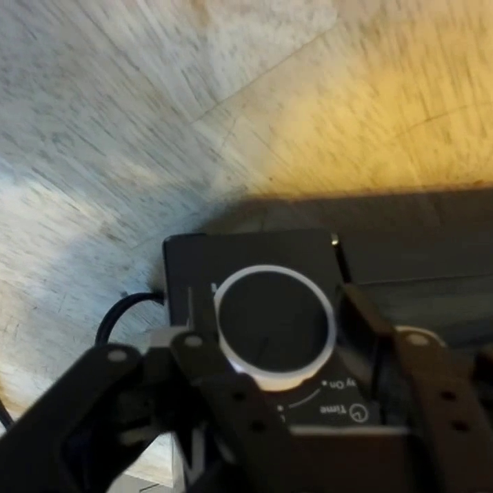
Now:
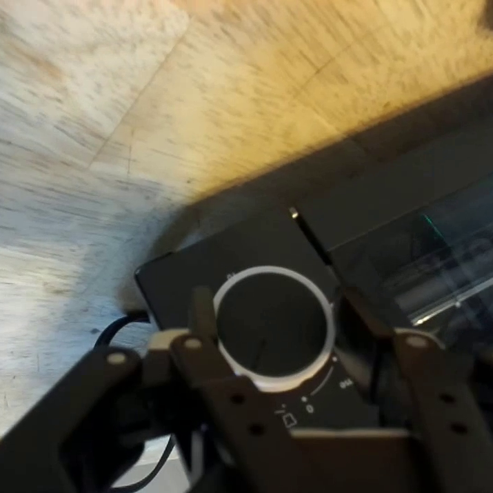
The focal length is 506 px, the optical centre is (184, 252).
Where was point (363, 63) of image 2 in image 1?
[472, 129]
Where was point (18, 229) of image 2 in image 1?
[107, 157]
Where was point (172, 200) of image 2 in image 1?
[249, 190]
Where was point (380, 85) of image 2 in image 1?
[479, 159]
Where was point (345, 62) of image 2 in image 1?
[455, 121]
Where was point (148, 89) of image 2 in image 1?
[274, 71]
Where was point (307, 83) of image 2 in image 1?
[414, 127]
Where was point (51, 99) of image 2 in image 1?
[190, 43]
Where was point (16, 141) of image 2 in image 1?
[144, 69]
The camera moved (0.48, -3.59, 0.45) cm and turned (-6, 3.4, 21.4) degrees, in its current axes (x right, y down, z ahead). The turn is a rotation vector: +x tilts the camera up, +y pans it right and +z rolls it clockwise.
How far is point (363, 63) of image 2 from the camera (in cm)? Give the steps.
Match in image 1: (472, 129)
Lens distortion: small
With the camera's turn undone = (472, 129) rotated by (6, -3.4, -21.4) degrees = (371, -17)
Disparity in y = -17 - 63 = -80 px
Pixels from centre = -17 - 252 = -269 px
Depth = (focal length × move down - pixels from centre × move ahead) / disparity = (506 × (-3.59) - (-269) × 0.45) / (-80) = (-1816.54 - (-121.05)) / (-80) = -1695.49 / (-80) = 21.2 cm
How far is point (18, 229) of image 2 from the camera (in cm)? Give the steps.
Match in image 1: (107, 157)
Lens distortion: small
With the camera's turn undone = (107, 157) rotated by (6, -3.4, -21.4) degrees = (34, 142)
Disparity in y = 142 - 229 = -87 px
Pixels from centre = 142 - 252 = -110 px
Depth = (focal length × move down - pixels from centre × move ahead) / disparity = (506 × (-3.59) - (-110) × 0.45) / (-87) = (-1816.54 - (-49.5)) / (-87) = -1767.04 / (-87) = 20.3 cm
